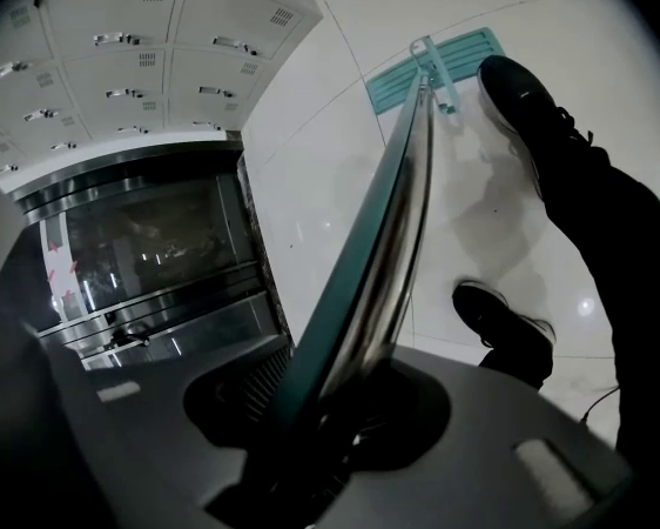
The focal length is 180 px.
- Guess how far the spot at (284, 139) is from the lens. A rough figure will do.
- 0.63 m.
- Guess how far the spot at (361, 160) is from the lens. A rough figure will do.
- 0.44 m.
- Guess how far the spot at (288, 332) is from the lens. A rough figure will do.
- 1.27 m.
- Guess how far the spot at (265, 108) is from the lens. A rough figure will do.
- 0.65 m.
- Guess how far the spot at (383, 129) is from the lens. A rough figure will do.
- 0.37 m.
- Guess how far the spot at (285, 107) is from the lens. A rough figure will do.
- 0.56 m.
